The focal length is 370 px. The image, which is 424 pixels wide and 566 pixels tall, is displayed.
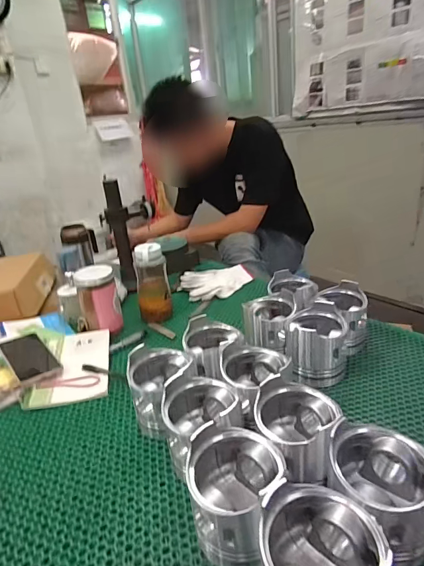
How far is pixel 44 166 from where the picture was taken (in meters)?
2.46

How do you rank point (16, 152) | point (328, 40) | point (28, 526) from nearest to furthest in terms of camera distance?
point (28, 526)
point (328, 40)
point (16, 152)

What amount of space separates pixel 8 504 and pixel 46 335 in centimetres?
37.4

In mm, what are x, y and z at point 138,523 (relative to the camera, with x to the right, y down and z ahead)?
(-86, 284, 436)

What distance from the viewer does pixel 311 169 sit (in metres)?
2.62

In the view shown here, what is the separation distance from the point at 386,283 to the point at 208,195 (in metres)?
1.40

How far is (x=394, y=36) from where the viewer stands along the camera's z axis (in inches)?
63.72

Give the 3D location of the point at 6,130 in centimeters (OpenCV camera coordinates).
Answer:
(-122.8, -91.1, 221.9)

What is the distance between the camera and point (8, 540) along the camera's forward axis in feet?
1.42

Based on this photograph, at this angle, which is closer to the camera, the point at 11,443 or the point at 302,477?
the point at 302,477

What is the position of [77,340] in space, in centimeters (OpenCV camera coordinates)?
(-28.3, 12.1, 78.1)

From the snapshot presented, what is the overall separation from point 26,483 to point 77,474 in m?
0.07

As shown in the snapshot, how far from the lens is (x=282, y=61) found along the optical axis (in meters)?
2.10

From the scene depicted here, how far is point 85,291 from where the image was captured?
0.78 meters

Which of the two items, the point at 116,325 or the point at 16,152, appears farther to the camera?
the point at 16,152

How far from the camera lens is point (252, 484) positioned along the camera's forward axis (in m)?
0.41

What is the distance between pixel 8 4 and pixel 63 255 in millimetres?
2036

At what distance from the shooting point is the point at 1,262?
112.5cm

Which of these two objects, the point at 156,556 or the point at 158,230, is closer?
the point at 156,556

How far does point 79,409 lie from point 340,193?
2.30m

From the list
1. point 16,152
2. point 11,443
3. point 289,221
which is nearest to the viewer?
point 11,443

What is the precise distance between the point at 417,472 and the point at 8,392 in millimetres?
635

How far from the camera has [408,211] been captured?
6.546 feet
